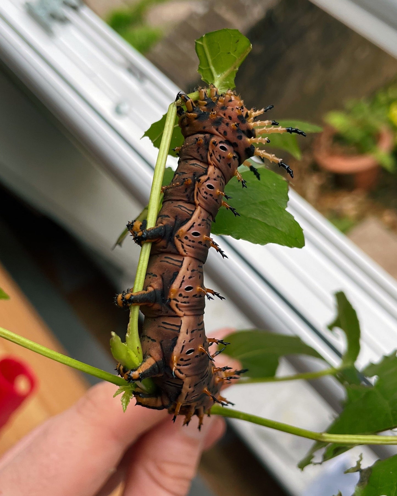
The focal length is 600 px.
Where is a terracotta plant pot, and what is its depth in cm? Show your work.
Pixel: (350, 161)
Endpoints: (313, 153), (379, 164)
Span in the image = √((379 − 313)² + (164 − 153)²) = 67 px
True span ≈ 17.0 cm
Depth = focal length × true span / span in the image = 600 × 17.0 / 67 = 152.2 cm
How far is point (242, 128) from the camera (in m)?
0.588
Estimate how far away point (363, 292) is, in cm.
94.4
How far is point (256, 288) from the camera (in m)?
0.902
